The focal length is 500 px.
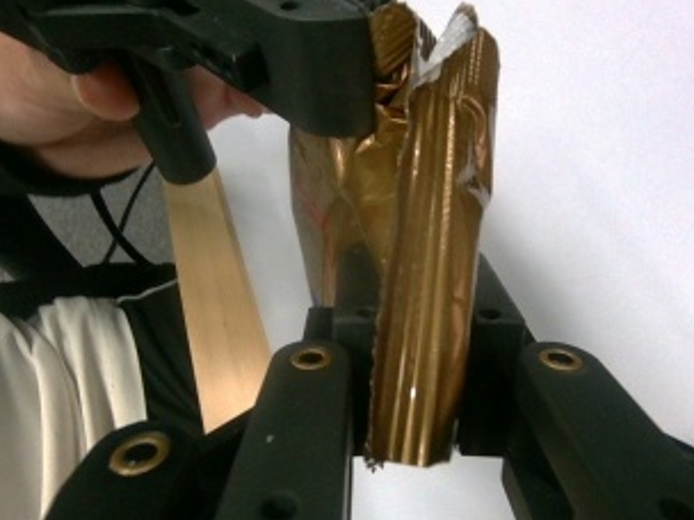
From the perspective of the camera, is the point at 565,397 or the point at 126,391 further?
the point at 126,391

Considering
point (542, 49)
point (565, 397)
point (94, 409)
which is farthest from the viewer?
point (542, 49)

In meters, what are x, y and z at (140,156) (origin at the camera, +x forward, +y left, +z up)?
(0.215, 0.089, 0.045)

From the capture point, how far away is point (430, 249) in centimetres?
7.4

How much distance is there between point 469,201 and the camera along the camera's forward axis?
2.96 inches

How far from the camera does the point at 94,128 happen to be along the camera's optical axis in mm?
193

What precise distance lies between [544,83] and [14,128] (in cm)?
32.6

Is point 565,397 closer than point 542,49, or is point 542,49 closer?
point 565,397

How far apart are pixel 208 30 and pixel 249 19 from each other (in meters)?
0.01

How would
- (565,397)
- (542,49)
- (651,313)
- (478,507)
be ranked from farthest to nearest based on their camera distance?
(542,49) → (651,313) → (478,507) → (565,397)

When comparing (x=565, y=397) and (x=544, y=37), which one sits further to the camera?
(x=544, y=37)

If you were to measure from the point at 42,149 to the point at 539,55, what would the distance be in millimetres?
334

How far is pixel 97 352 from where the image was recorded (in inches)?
14.65

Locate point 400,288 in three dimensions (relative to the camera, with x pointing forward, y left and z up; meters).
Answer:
(0.075, -0.008, -0.004)

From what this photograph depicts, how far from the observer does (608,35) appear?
0.36m

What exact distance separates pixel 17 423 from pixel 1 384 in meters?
0.03

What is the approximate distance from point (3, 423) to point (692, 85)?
51.1 cm

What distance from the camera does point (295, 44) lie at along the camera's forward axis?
0.08m

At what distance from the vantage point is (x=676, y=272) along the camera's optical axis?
27.1cm

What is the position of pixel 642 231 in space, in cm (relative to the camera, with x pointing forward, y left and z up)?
(28.7, -17.4, 1.7)

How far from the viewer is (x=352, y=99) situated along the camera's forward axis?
8.3cm

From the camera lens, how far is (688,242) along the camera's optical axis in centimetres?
27.8

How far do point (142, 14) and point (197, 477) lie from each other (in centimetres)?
8.2
